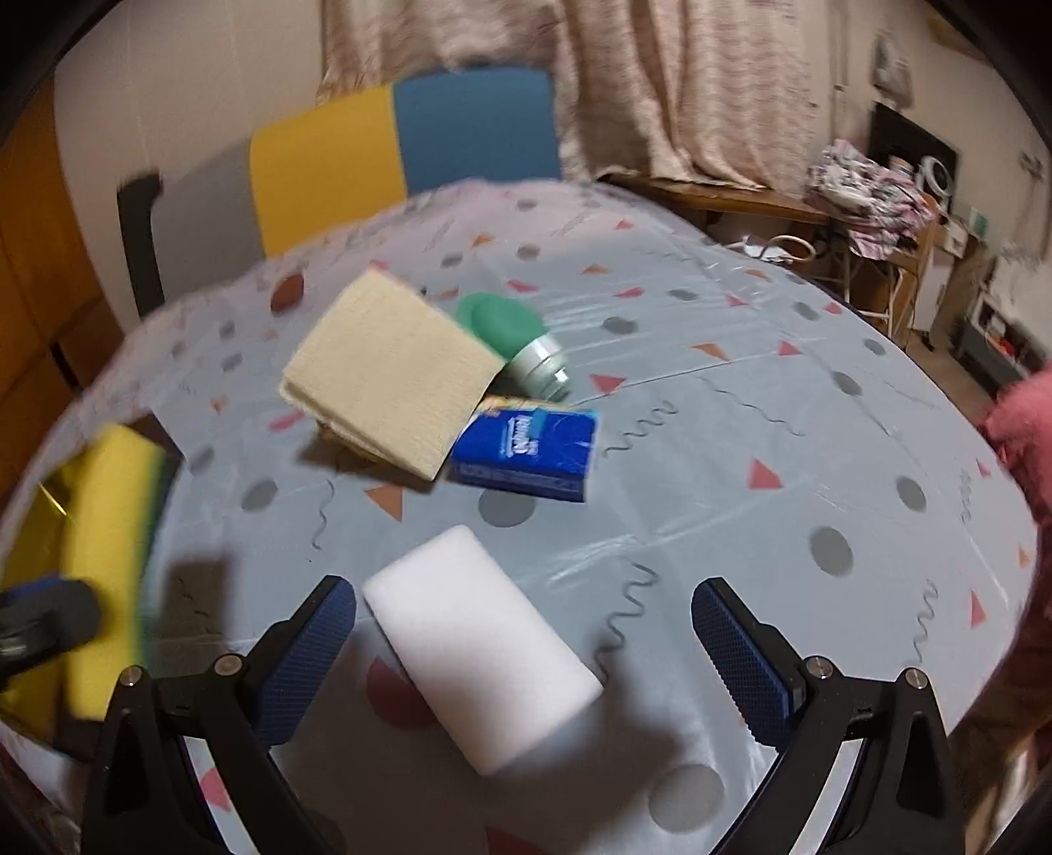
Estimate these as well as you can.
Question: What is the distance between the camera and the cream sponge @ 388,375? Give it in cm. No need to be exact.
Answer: 21 centimetres

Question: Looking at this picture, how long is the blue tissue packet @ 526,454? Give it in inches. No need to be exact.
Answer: 3 inches

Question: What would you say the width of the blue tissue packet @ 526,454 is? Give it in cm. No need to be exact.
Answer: 5 centimetres

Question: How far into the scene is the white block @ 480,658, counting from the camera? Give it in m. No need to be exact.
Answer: 0.15 metres

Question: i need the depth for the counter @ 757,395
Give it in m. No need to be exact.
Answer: 0.26 metres

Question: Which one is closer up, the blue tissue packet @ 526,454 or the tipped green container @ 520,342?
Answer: the blue tissue packet

